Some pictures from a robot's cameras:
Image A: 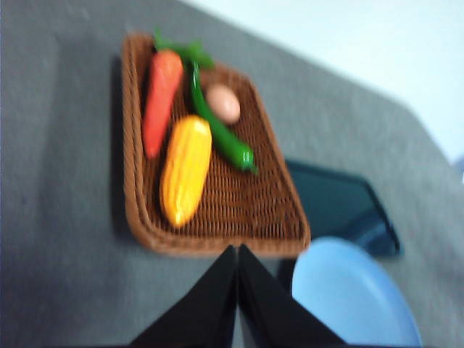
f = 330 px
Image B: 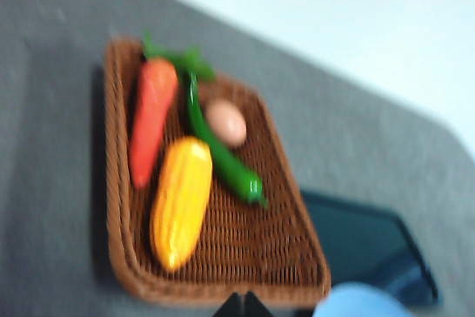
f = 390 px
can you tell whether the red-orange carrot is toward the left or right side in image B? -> left
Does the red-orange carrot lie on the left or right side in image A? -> left
